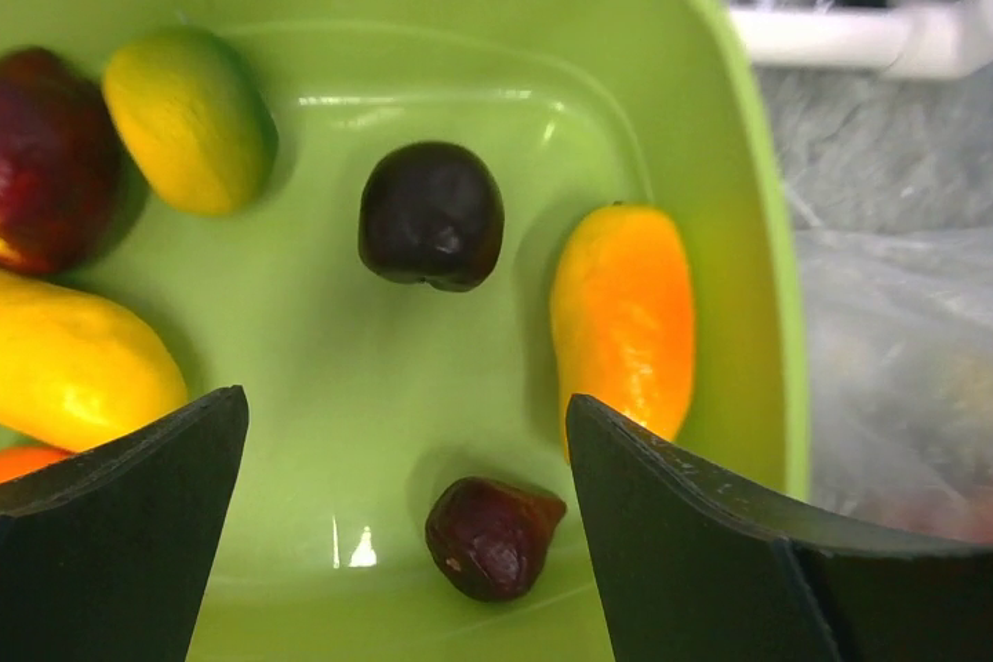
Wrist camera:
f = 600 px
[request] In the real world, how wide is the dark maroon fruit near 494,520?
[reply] 5 cm.
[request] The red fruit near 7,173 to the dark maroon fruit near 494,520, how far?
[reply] 23 cm.
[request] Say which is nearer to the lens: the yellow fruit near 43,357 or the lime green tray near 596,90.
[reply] The yellow fruit.
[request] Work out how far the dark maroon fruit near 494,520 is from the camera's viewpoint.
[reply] 24 cm.
